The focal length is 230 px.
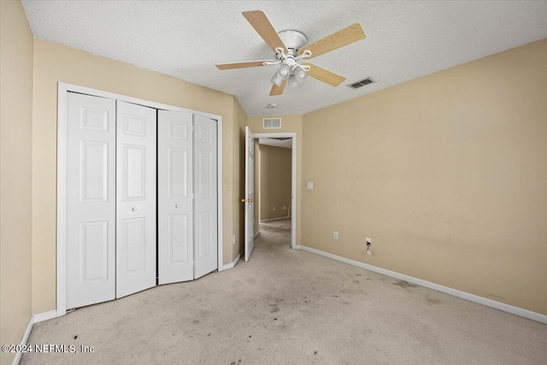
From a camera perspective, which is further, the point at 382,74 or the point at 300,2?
the point at 382,74

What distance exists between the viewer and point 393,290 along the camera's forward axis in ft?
8.67

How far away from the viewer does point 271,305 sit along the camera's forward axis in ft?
7.48

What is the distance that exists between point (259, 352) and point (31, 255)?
2096 mm

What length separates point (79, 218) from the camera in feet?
7.24

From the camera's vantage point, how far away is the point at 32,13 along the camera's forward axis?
5.75 feet

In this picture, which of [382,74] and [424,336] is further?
[382,74]

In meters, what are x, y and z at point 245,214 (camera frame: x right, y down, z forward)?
(-0.42, 0.48, 3.49)

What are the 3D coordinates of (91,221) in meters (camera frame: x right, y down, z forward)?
(-1.81, 0.39, 2.26)

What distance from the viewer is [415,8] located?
1701 millimetres

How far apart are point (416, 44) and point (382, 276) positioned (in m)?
2.70

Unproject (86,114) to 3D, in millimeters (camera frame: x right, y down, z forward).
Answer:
(-1832, -662, 2242)

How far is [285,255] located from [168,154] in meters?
2.47

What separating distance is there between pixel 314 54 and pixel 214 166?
195 centimetres

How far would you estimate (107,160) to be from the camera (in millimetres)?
2346

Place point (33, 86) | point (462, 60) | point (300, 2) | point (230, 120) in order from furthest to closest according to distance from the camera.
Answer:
point (230, 120) > point (462, 60) > point (33, 86) > point (300, 2)

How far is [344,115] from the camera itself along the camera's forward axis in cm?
365

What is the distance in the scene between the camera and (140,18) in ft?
5.89

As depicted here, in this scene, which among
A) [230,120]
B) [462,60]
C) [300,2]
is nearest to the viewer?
[300,2]

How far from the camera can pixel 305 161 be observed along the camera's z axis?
13.9 feet

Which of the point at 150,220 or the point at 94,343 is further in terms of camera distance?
the point at 150,220

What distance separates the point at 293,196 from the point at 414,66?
105 inches

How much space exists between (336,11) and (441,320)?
2749 millimetres
